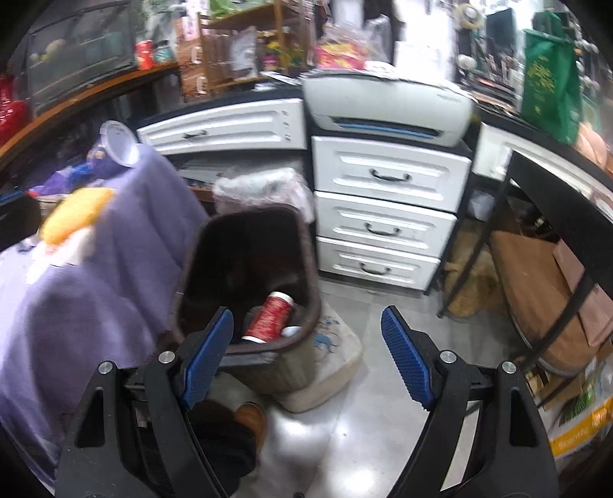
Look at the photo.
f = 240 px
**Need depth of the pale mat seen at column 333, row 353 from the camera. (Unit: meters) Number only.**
0.525

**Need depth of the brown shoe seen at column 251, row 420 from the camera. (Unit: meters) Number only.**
0.536

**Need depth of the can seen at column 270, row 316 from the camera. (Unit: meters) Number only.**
0.532

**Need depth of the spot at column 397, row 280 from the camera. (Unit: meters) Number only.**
0.825

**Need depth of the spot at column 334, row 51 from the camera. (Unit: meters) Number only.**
0.454

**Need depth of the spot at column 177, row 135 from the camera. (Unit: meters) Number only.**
0.713

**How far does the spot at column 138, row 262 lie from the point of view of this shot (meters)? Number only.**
0.236

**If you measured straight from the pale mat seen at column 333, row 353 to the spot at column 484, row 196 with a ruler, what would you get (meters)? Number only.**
0.777

